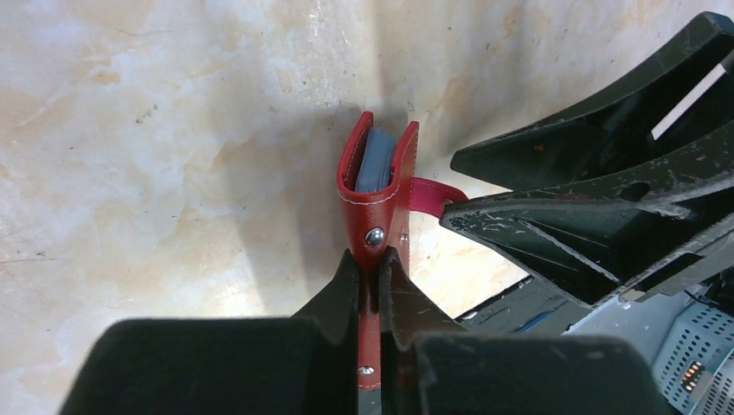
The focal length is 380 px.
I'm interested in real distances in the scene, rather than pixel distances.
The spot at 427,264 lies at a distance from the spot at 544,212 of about 4.1 inches.
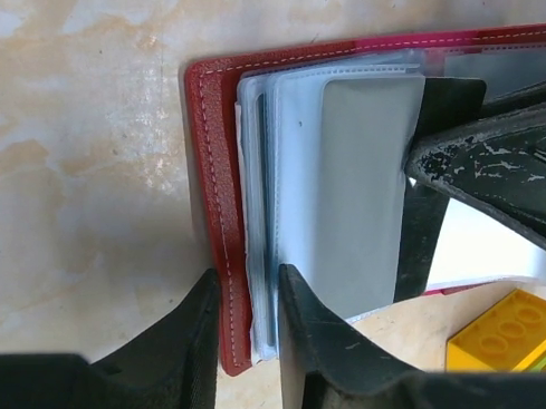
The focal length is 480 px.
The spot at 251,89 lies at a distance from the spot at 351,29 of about 1.8 inches.
